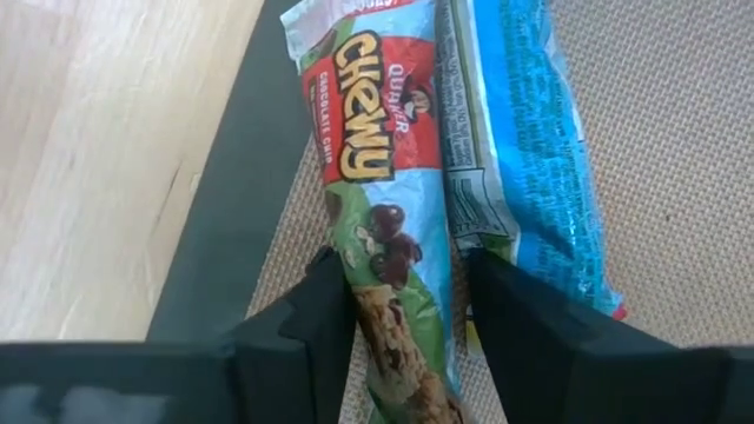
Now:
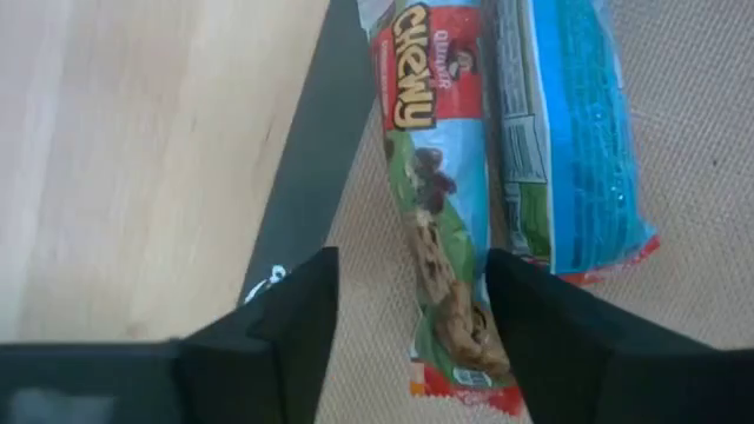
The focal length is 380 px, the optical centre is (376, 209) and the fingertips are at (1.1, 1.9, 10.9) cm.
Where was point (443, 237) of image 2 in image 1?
[409, 316]
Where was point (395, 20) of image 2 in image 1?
[337, 49]
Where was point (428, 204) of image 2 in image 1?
[388, 276]
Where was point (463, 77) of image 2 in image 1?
[421, 120]
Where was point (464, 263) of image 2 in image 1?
[435, 348]
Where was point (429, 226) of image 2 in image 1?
[390, 304]
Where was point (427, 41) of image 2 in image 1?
[379, 76]
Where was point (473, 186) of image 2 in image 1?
[437, 250]
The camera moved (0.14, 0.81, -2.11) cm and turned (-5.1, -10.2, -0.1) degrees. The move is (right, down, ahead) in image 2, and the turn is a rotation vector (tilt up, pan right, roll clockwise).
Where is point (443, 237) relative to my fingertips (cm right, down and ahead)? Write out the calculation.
Match in image 1: (409, 316)
Lens distortion: small
Without the rotation = (409, 316) rotated by (5.1, 10.2, 0.1) degrees = (477, 283)
Disparity in y = 283 - 237 = 46 px
Pixels from centre = 283 - 209 = 74 px
Depth = (focal length * move down - pixels from centre * move ahead) / disparity = (380 * 0.81 - 74 * (-2.11)) / 46 = (307.8 - (-156.14)) / 46 = 463.94 / 46 = 10.1 cm
Right of the camera = (x - centre x) * depth / focal length = (443 - 376) * 10.1 / 380 = 1.8 cm
Down from the camera = (y - centre y) * depth / focal length = (237 - 209) * 10.1 / 380 = 0.7 cm
Offset = (right, down, depth) - fingertips = (1.8, 0.7, 10.1) - (1.1, 1.9, 10.9) = (0.7, -1.2, -0.8) cm
Between the fingers? maybe
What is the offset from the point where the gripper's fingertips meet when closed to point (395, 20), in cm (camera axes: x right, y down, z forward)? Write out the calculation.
Match in image 1: (337, 49)
Lens distortion: small
Without the rotation = (337, 49) rotated by (5.1, 10.2, 0.1) degrees = (405, 8)
Disparity in y = 8 - 20 = -12 px
Pixels from centre = 8 - 209 = -201 px
Depth = (focal length * move down - pixels from centre * move ahead) / disparity = (380 * 0.81 - (-201) * (-2.11)) / (-12) = (307.8 - 424.11) / (-12) = -116.31 / (-12) = 9.7 cm
Right of the camera = (x - centre x) * depth / focal length = (395 - 376) * 9.7 / 380 = 0.5 cm
Down from the camera = (y - centre y) * depth / focal length = (20 - 209) * 9.7 / 380 = -4.8 cm
Offset = (right, down, depth) - fingertips = (0.5, -4.8, 9.7) - (1.1, 1.9, 10.9) = (-0.6, -6.7, -1.2) cm
Between the fingers? no
